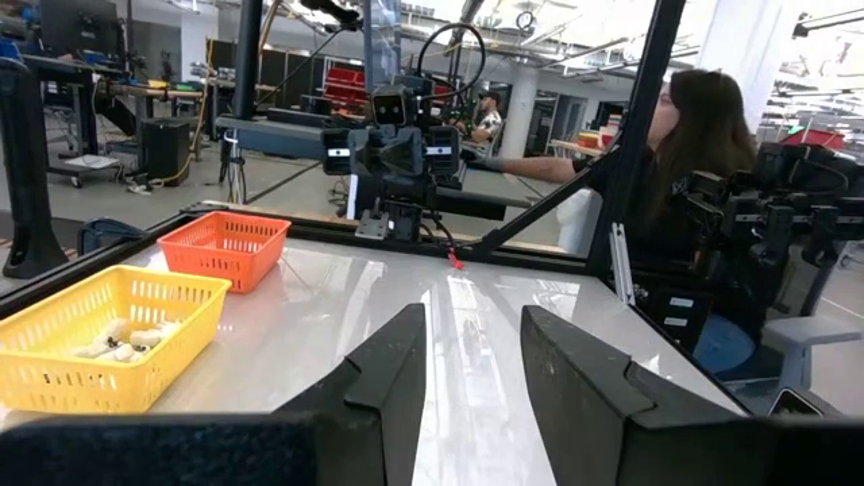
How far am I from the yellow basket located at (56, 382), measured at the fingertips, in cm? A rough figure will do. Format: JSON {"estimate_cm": 32}
